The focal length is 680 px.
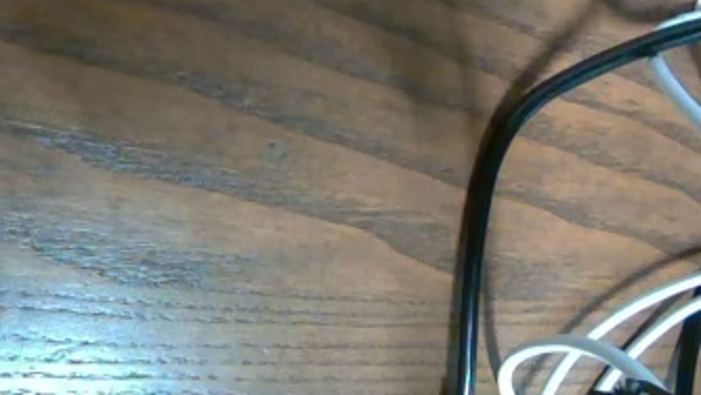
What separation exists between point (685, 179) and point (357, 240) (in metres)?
0.093

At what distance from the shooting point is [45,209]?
11.2cm

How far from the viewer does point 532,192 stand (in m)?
0.160

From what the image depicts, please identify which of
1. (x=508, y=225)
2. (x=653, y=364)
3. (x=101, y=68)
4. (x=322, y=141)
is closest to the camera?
(x=101, y=68)

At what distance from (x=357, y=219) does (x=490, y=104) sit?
0.038 meters

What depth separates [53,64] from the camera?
0.349 ft

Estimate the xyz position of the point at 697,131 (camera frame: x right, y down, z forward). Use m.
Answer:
(0.086, -0.017, 0.179)

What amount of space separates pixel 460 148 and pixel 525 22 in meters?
0.030

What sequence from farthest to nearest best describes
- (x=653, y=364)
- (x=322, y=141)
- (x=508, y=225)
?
(x=653, y=364)
(x=508, y=225)
(x=322, y=141)

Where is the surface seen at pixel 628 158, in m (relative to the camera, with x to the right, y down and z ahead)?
(0.066, -0.009, 0.171)

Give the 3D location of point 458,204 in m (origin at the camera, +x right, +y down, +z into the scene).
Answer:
(0.023, 0.001, 0.151)

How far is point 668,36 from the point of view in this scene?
16.1cm

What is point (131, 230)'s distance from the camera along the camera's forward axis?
0.120m

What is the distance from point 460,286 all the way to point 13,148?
99 millimetres

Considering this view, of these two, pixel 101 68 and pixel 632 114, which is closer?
pixel 101 68

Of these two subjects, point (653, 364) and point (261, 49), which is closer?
point (261, 49)

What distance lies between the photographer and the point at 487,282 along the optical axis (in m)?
0.161

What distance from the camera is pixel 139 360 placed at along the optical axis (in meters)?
0.127

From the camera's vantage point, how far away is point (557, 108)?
0.514ft

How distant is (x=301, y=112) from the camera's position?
12.9 cm

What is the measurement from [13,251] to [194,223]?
0.104 feet

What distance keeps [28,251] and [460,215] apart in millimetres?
89
